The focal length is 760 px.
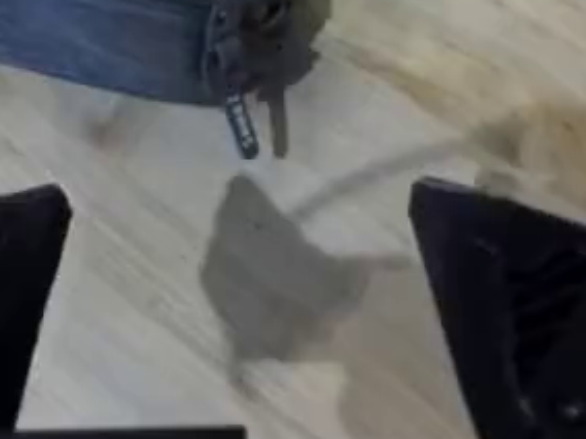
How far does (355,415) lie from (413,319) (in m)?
0.045

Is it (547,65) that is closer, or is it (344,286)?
(547,65)

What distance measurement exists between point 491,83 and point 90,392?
213mm

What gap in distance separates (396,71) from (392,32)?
0.015 m

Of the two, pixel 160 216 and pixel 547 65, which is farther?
pixel 160 216

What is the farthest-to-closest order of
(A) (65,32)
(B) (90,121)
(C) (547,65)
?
(B) (90,121) → (C) (547,65) → (A) (65,32)

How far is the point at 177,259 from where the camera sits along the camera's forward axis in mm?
320

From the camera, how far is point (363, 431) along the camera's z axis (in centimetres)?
30.8

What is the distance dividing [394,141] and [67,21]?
13.0cm

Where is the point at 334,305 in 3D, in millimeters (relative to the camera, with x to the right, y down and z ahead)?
(16, 33, 306)

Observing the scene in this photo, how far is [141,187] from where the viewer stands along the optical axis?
321 mm

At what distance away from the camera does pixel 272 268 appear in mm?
311

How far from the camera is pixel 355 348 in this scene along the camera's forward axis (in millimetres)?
305

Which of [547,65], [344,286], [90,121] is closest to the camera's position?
[547,65]

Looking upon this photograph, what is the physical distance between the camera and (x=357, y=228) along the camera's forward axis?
30.1cm

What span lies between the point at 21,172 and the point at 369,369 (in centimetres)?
17.4

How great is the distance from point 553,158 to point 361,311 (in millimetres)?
92

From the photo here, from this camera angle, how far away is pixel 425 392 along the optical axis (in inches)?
11.82

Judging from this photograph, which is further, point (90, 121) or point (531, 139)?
point (90, 121)

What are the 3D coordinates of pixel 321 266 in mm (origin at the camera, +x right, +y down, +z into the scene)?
(11, 18, 305)

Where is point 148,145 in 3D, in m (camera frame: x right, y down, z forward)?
(-0.062, -0.031, 0.319)

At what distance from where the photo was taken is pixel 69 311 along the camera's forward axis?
33.5 centimetres

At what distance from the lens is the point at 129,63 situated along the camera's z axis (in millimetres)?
263
